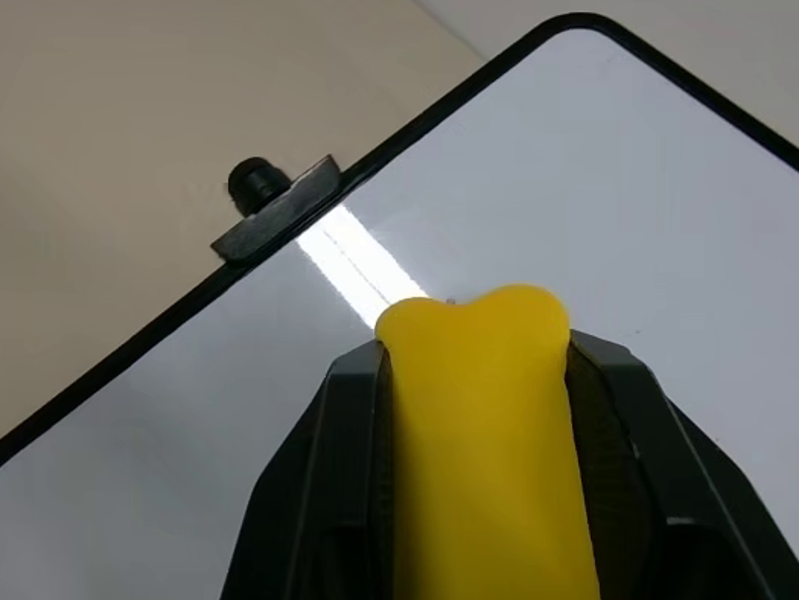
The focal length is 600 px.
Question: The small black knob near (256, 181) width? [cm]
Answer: 1.2 centimeters

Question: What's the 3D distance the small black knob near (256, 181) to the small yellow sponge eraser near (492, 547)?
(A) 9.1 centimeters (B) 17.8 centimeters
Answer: A

